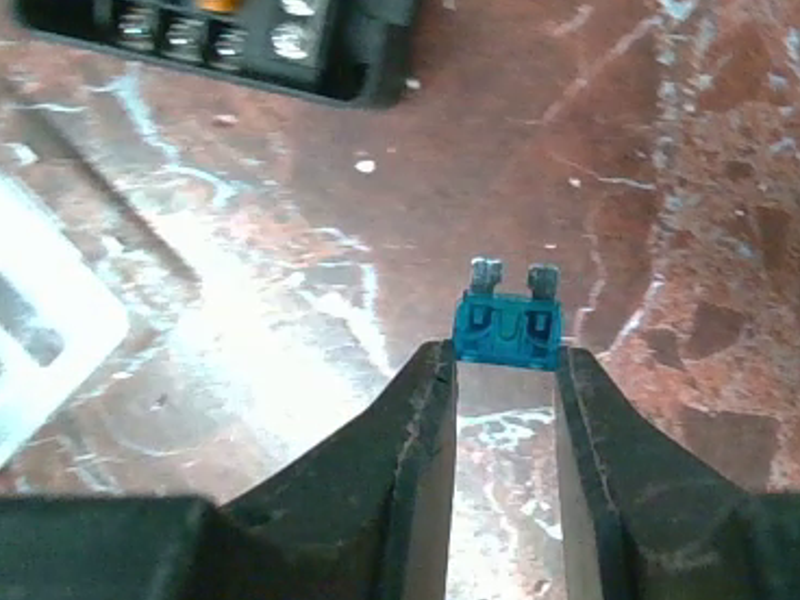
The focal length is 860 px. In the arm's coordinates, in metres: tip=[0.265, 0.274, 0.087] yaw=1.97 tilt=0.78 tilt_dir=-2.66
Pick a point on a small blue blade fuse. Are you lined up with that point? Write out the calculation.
Small blue blade fuse: pixel (501, 327)
Spot straight below the gripper: (481, 360)
Error right in the image: about 0.004 m
Error up in the image: about 0.007 m
Image right, in the arm's axes = (cos(yaw), sin(yaw)) = (cos(1.97), sin(1.97)) = (-0.389, 0.921)
Image up, in the arm's axes = (-sin(yaw), cos(yaw)) = (-0.921, -0.389)
Move = error right * image right + error up * image up = 0.004 * (-0.389, 0.921) + 0.007 * (-0.921, -0.389) = (-0.008, 0.001) m
New position = tip + move = (0.265, 0.274) + (-0.008, 0.001) = (0.257, 0.275) m
Distance to move = sqrt((-0.008)^2 + 0.001^2) = 0.008 m
Lined up (within 0.02 m)? 0.008 < 0.02, so yes
